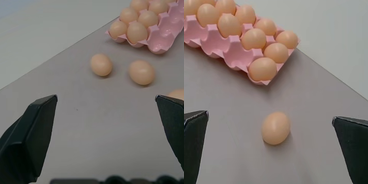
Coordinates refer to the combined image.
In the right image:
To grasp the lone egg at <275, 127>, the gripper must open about 3.6 centimeters.
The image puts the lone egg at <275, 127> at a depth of 25.7 centimeters.
